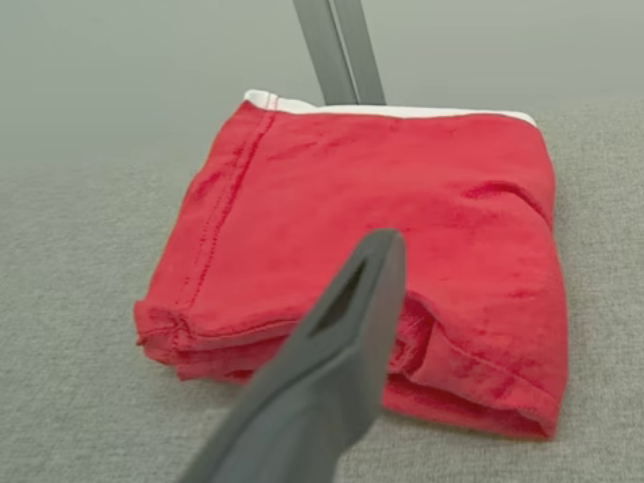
Depth estimate for point column 272, row 205, please. Roughly is fine. Answer: about 30 cm
Which is closer: point column 390, row 74, the folded garment located at column 370, row 182? Answer: the folded garment located at column 370, row 182
Now find how far point column 293, row 251 is from the folded garment located at column 370, row 182. Roughly is fine. Answer: about 5 cm
Which object, point column 294, row 387 or point column 616, row 417, has more distance to the camera? Answer: point column 616, row 417
How far does point column 165, row 320 lie from the point of view of this shot? Roughly is fine. Answer: about 25 cm
Say whether point column 213, row 189 is located less than 54 cm from the camera that shot this. Answer: yes
